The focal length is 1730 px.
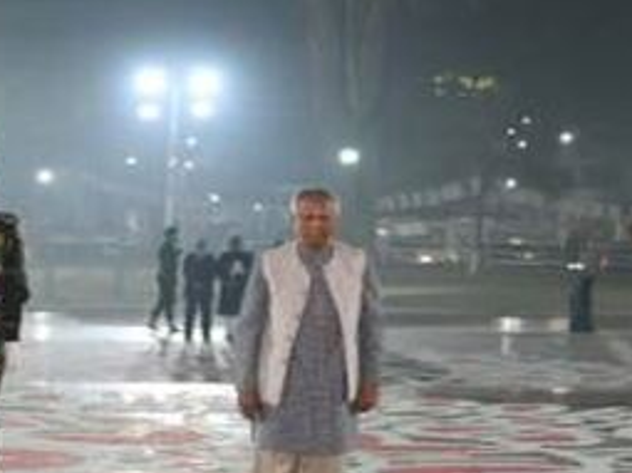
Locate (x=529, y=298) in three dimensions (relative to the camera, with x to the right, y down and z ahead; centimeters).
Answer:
(493, 145, 4067)

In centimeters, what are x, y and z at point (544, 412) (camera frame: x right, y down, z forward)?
(201, 155, 1541)

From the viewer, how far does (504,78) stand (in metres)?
46.8

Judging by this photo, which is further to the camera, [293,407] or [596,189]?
[596,189]

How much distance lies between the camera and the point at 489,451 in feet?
40.4

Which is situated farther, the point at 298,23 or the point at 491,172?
the point at 491,172

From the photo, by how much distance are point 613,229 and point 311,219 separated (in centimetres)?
4792

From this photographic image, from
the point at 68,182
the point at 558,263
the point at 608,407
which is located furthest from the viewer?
the point at 68,182

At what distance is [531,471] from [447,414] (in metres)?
3.72

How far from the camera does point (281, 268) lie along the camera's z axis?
7061 millimetres

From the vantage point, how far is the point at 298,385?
7.00m

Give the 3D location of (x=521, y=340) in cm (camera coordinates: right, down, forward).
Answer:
(301, 154, 2571)

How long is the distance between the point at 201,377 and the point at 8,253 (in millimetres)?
10583

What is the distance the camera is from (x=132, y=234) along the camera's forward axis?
186 ft

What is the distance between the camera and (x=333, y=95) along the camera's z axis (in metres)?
39.3

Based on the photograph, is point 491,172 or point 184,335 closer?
point 184,335

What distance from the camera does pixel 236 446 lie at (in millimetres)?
12290

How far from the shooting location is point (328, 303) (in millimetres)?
7074

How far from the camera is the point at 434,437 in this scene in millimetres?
13220

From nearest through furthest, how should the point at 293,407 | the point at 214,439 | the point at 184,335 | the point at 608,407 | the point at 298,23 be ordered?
the point at 293,407
the point at 214,439
the point at 608,407
the point at 184,335
the point at 298,23

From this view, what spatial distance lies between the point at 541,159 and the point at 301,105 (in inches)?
333

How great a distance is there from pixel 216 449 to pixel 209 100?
28.7 meters

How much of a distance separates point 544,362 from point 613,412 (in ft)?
19.8
